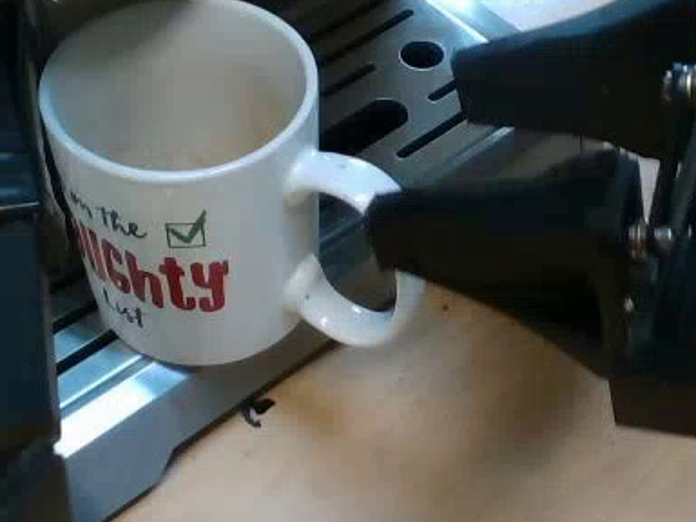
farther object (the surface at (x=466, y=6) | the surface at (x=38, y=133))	the surface at (x=466, y=6)
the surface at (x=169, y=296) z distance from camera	340mm
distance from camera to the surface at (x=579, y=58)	314mm
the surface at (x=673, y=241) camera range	240mm
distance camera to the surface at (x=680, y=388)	221mm
